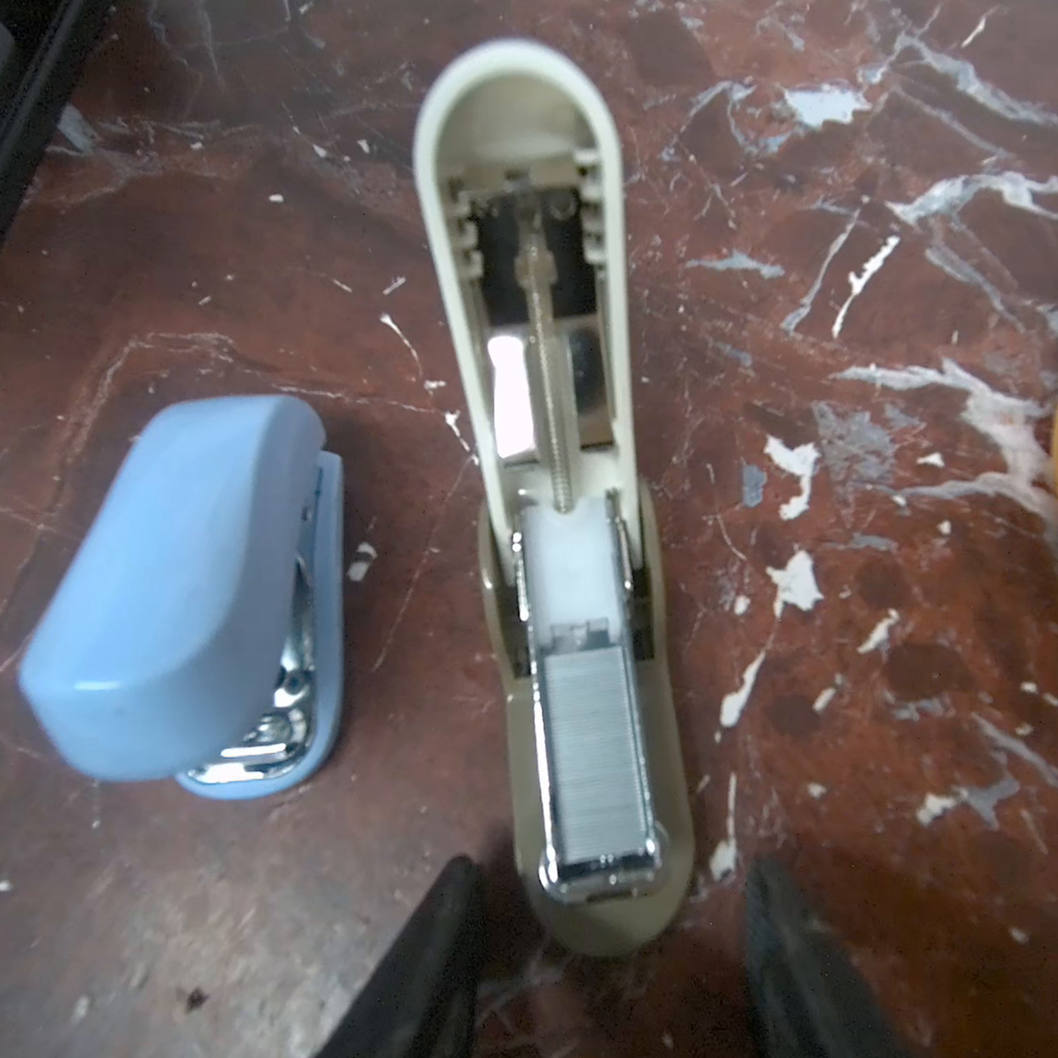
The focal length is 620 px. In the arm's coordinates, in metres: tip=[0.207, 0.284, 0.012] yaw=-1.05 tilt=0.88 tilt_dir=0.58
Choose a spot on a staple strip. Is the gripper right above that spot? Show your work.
Staple strip: at (597, 740)
Where the gripper would land: (598, 887)
Gap right in the picture ≈ 0.001 m
Gap up in the picture ≈ 0.019 m
Picture right, in the arm's axes = (cos(yaw), sin(yaw)) = (cos(-1.05), sin(-1.05)) = (0.498, -0.867)
Picture up, in the arm's axes = (-sin(yaw), cos(yaw)) = (0.867, 0.498)
Move = gap right × picture right + gap up × picture up = 0.001 × (0.498, -0.867) + 0.019 × (0.867, 0.498) = (0.017, 0.009) m
Goal = tip + move = (0.207, 0.284) + (0.017, 0.009) = (0.224, 0.293) m
Distance to move = √(0.017² + 0.009²) = 0.019 m
Lined up (within 0.02 m)? 0.019 < 0.02, so yes
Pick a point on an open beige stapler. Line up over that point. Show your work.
Open beige stapler: at (539, 262)
Where the gripper would land: (598, 887)
Gap right in the picture ≈ -0.004 m
Gap up in the picture ≈ 0.071 m
Picture right, in the arm's axes = (cos(yaw), sin(yaw)) = (cos(-1.05), sin(-1.05)) = (0.498, -0.867)
Picture up, in the arm's axes = (-sin(yaw), cos(yaw)) = (0.867, 0.498)
Move = gap right × picture right + gap up × picture up = -0.004 × (0.498, -0.867) + 0.071 × (0.867, 0.498) = (0.060, 0.039) m
Goal = tip + move = (0.207, 0.284) + (0.060, 0.039) = (0.267, 0.323) m
Distance to move = √(0.060² + 0.039²) = 0.072 m
Lined up before moving (within 0.02 m)? 0.072 ≥ 0.02, so no
